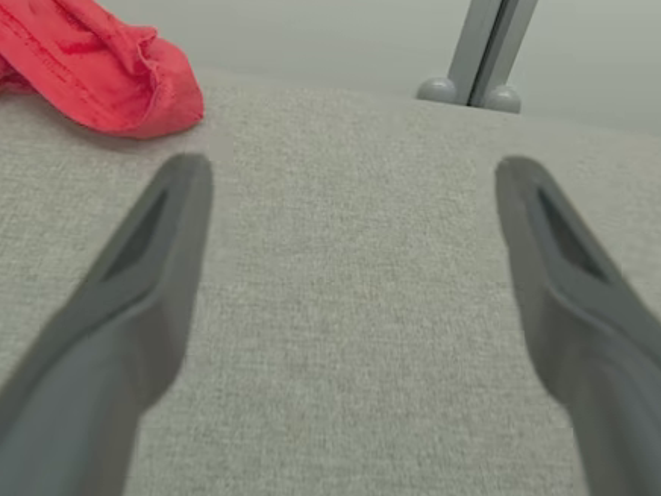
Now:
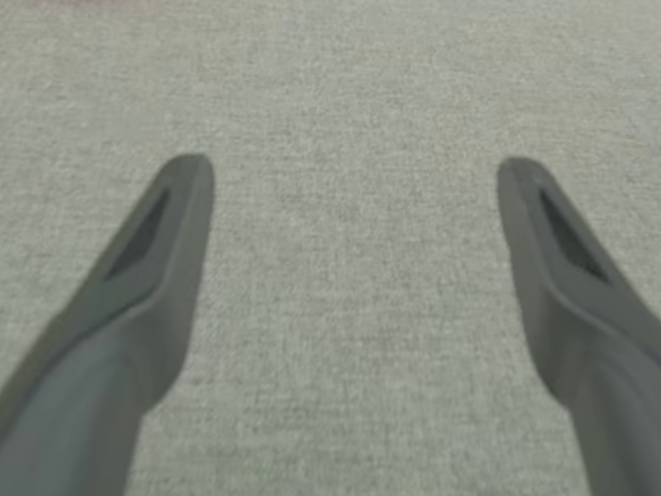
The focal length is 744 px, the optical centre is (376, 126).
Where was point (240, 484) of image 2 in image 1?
out of view
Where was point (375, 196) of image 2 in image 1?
[369, 368]
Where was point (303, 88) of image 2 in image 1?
[314, 258]
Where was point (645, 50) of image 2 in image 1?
[615, 226]
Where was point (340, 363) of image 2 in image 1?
out of view
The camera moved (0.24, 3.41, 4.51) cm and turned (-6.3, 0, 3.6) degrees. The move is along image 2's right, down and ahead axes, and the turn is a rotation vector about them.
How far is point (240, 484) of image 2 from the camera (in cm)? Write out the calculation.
Match in image 1: out of view, so can't triangulate
Estimated depth ~ 14.7 cm
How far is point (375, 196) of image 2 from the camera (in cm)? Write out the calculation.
Match in image 1: (369, 368)
Lens distortion: small
With the camera's turn undone = (369, 368) rotated by (6.3, 0, -3.6) degrees = (381, 280)
Parallax in y = 280 - 196 = 84 px
Pixels from centre = 280 - 126 = 154 px
Depth = (focal length * move down - pixels from centre * move ahead) / parallax = (744 * 3.41 - 154 * 4.51) / 84 = (2537.04 - 694.54) / 84 = 1842.5 / 84 = 21.9 cm
